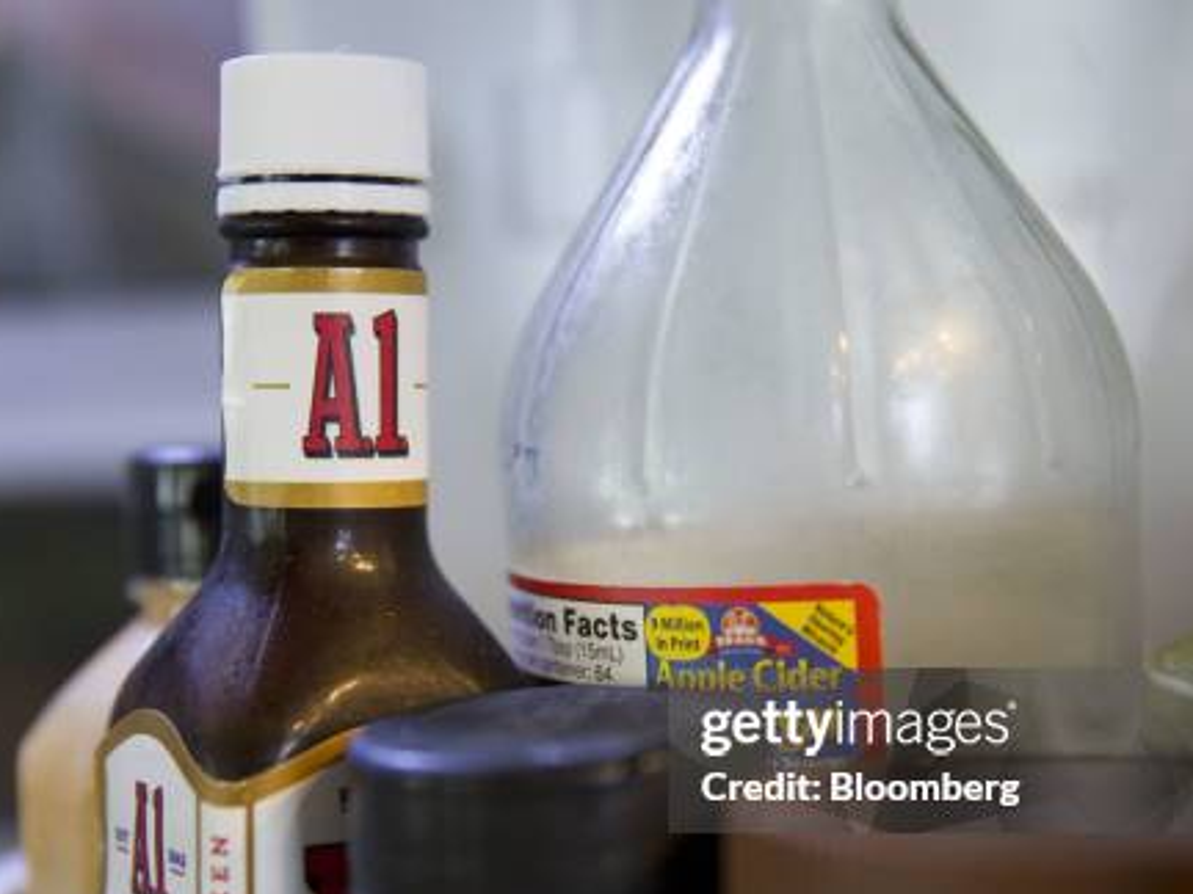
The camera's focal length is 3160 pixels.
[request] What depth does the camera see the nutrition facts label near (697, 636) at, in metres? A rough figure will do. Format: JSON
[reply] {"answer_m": 0.48}
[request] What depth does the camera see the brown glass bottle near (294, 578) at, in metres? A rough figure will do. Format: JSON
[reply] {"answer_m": 0.47}
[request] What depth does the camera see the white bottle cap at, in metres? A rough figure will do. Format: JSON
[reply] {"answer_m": 0.47}
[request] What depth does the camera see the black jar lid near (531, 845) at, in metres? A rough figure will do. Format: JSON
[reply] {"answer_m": 0.42}
